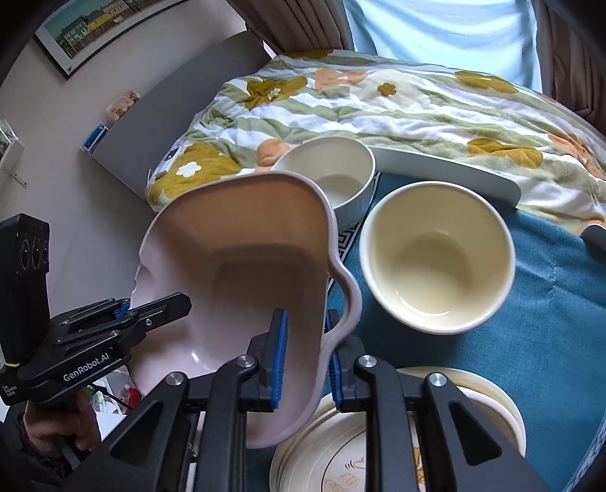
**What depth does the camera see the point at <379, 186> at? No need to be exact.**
Around 24 centimeters.

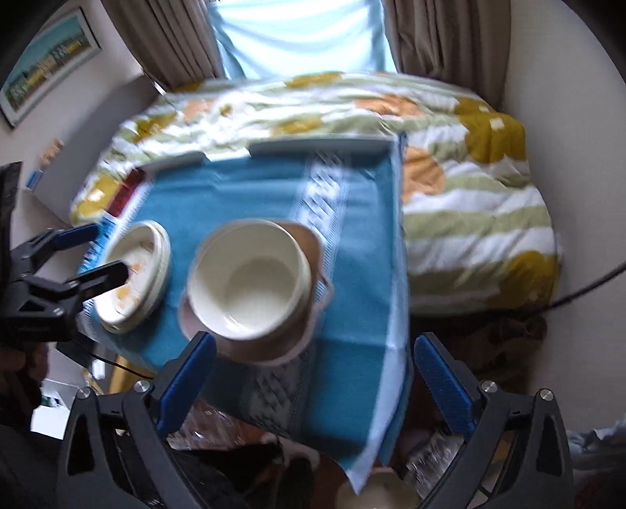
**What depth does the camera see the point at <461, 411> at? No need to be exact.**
Around 6 centimeters.

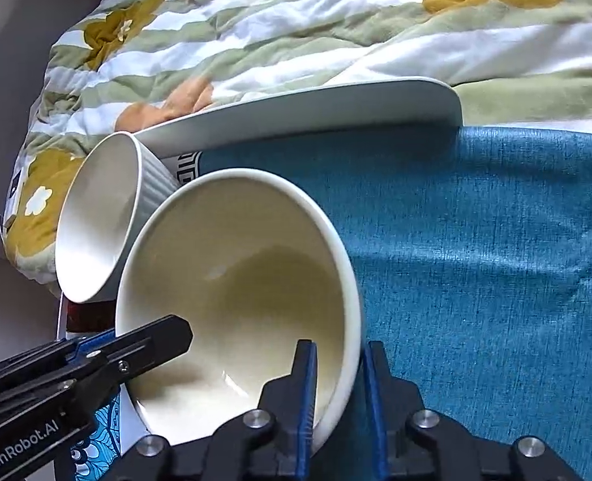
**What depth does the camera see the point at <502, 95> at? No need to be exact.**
Around 31 centimeters.

